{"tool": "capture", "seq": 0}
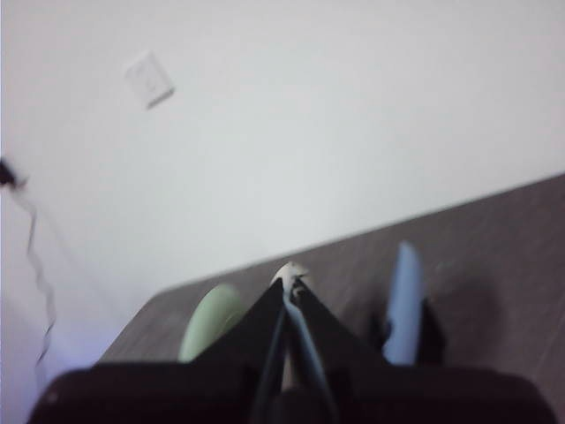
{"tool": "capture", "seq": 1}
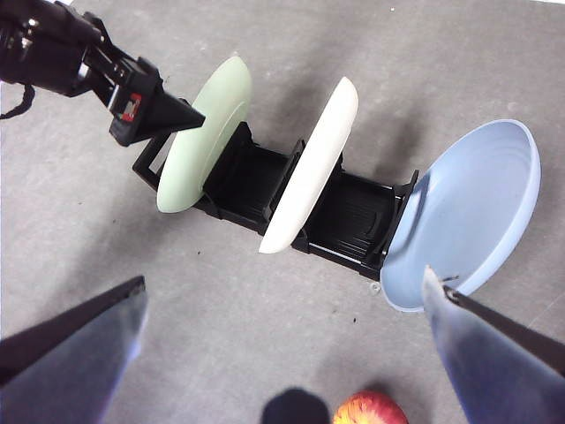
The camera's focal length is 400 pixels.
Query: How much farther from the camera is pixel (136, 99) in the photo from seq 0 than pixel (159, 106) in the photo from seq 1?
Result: 56.1 cm.
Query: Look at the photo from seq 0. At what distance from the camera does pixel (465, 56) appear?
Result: 67.8 cm.
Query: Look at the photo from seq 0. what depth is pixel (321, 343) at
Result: 8.7 cm.
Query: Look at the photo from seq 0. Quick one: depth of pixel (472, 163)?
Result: 76.6 cm.
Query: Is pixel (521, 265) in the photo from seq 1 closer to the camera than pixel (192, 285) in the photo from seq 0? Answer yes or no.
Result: Yes.
